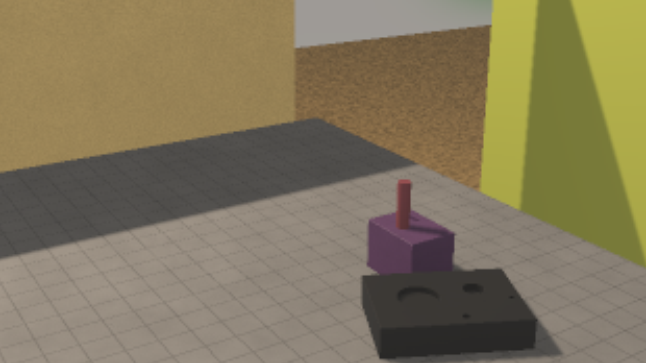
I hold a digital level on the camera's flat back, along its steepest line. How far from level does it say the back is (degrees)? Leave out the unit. 69
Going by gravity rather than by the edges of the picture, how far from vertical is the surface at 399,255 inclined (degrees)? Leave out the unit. 0
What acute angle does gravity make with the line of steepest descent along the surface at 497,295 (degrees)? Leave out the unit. 90
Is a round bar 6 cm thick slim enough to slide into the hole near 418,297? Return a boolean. False
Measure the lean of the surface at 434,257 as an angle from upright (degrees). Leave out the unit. 0
